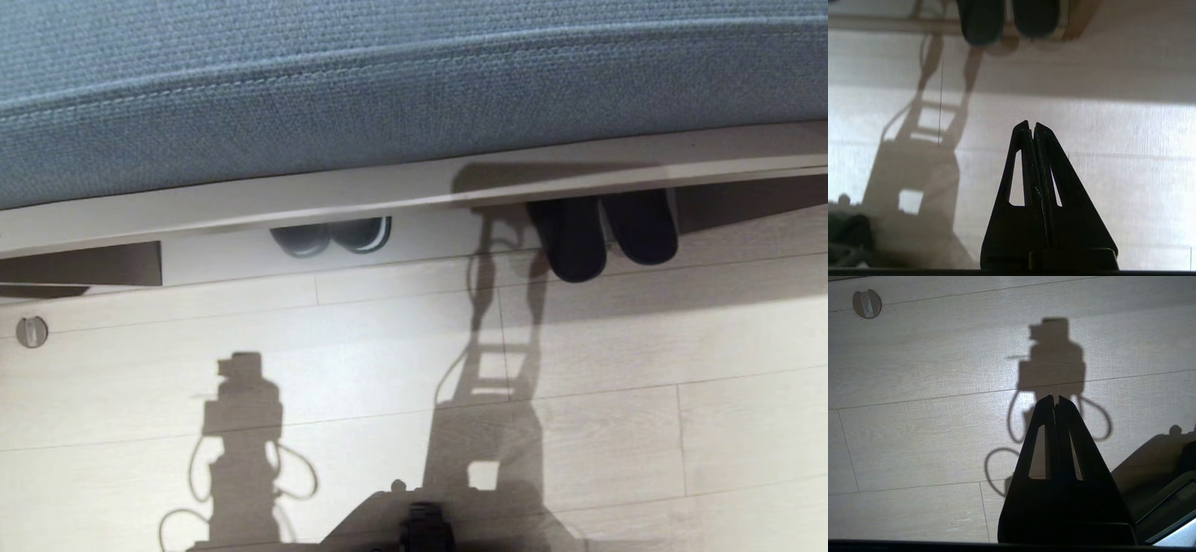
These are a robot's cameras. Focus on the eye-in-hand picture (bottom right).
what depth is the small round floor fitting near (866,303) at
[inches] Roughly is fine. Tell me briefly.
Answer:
Its depth is about 20 inches.
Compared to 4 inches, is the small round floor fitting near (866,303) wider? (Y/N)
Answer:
N
